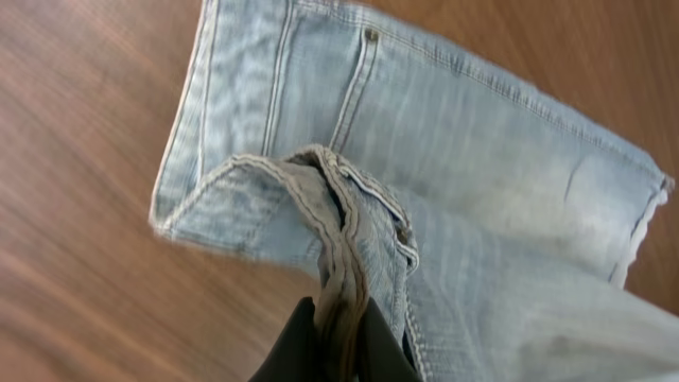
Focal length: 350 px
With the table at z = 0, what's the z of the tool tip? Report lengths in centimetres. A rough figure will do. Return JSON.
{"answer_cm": 14}
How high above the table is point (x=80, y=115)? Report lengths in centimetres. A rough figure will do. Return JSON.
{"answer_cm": 0}
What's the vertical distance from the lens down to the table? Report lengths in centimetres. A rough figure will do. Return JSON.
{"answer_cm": 21}
